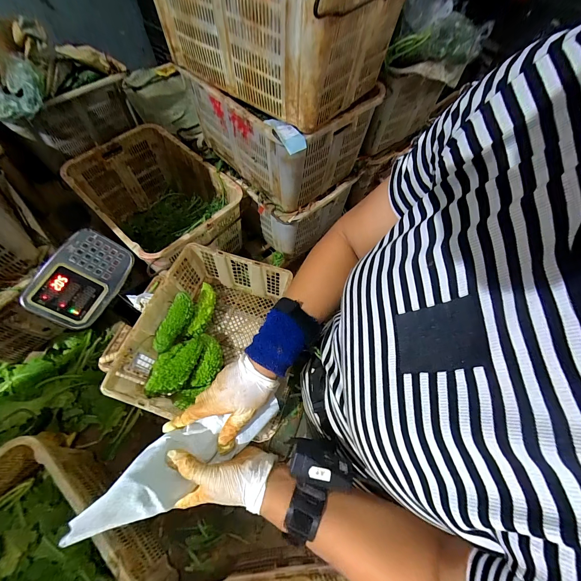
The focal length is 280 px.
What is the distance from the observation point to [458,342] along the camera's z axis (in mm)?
202

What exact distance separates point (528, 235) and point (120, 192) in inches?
62.73

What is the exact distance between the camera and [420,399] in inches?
8.27

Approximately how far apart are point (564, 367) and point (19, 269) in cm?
125.0

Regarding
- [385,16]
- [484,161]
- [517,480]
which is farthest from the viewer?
[385,16]

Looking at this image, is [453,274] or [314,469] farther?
[314,469]

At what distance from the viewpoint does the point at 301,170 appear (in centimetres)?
96.1

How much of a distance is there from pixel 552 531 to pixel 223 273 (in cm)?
89.8

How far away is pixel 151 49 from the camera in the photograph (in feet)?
6.030

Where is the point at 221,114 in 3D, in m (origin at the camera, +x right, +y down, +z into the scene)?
(-0.240, -0.609, 0.982)

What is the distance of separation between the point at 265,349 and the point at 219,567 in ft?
3.752

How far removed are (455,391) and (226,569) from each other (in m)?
1.281

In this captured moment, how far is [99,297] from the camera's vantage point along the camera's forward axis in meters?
0.727

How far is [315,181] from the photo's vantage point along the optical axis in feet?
3.516

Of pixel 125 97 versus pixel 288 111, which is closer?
pixel 288 111

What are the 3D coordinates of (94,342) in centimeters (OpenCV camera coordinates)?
(-88.6, 23.5, 127.8)

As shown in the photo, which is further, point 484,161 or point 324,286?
point 324,286

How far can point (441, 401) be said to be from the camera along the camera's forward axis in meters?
0.198

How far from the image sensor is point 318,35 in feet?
1.966

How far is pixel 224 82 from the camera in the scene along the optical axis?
2.782 feet

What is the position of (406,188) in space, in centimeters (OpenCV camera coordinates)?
(11.8, -10.4, 28.9)

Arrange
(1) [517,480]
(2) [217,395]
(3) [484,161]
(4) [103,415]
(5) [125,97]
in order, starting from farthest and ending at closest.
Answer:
(5) [125,97], (4) [103,415], (2) [217,395], (3) [484,161], (1) [517,480]

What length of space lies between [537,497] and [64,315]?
857 millimetres
